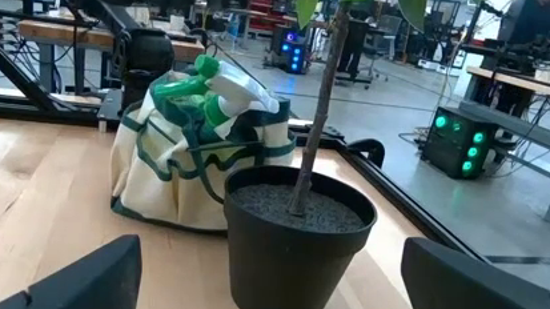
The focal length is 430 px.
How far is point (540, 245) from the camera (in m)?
2.40
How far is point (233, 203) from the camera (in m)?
0.31
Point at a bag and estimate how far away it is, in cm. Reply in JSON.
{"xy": [175, 160], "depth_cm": 40.1}
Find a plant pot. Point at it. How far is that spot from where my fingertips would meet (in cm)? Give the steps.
Where the fingertips would meet: at (278, 257), depth ≈ 10.9 cm
Plant pot: at (289, 260), depth ≈ 30.2 cm
Forward = object depth − fingertip depth = 30.2 − 10.9 = 19.3 cm
Right of the fingertips ≈ 2.6 cm
Down from the fingertips ≈ 3.5 cm
Total distance = √(forward² + right² + down²) = √(19.3² + 2.6² + 3.5²) = 19.8 cm
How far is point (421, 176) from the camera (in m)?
3.17
